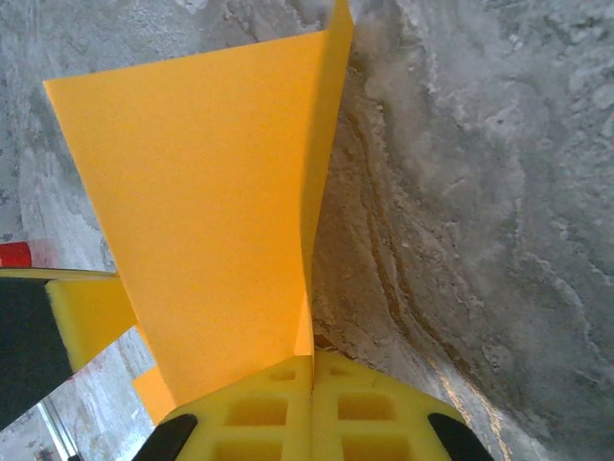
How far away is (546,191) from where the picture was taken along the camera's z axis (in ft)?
0.249

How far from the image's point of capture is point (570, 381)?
0.077 metres

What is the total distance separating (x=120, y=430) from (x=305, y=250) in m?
0.288

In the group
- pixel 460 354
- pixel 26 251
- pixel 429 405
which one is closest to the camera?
pixel 429 405

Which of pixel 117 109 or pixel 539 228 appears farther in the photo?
pixel 117 109

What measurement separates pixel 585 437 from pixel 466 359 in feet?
0.085

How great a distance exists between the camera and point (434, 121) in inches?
3.56

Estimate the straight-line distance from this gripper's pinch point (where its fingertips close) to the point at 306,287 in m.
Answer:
0.027

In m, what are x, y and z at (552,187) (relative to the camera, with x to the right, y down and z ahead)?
(0.049, -0.009, 0.075)

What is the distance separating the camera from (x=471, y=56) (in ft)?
0.270

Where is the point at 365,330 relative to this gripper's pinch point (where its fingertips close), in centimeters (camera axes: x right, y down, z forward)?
(1.6, -0.5, 2.0)

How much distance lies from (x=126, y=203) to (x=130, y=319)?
62mm

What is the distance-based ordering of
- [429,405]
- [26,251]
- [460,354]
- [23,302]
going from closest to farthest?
[429,405], [460,354], [23,302], [26,251]

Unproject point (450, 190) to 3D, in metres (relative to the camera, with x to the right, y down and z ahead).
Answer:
(0.034, -0.010, 0.090)

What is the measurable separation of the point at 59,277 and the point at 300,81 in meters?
0.121

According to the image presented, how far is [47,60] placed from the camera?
1.024 feet

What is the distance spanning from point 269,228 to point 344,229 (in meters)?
0.023

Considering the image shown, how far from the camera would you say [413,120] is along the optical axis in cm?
9.4

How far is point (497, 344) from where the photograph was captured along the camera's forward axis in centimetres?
8.7

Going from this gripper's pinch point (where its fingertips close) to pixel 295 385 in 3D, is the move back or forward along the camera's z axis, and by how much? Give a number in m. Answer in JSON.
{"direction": "back", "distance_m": 0.020}

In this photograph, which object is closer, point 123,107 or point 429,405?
point 429,405

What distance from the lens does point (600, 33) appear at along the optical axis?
67mm

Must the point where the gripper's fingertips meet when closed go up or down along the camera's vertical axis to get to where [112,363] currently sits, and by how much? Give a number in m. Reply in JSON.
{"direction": "down", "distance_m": 0.069}

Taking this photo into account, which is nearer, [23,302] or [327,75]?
[327,75]

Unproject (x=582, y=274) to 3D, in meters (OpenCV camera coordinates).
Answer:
(0.054, 0.009, 0.073)

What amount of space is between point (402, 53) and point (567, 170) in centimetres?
4.7

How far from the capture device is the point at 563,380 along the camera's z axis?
7.8cm
